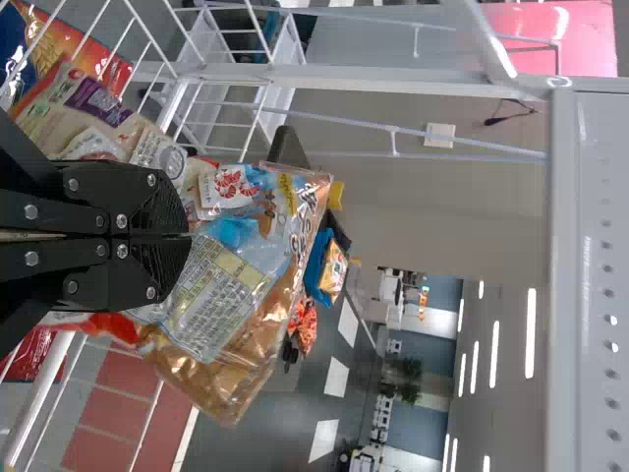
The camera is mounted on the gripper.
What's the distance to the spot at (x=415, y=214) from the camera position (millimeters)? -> About 1609 mm.
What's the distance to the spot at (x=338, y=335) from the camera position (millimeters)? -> About 5739 mm.
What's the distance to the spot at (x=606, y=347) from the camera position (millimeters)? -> About 222 mm.
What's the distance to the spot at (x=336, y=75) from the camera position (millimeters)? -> About 343 mm.
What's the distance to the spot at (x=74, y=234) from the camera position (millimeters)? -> About 119 mm.
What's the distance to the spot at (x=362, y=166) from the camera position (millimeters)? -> About 1665 mm.
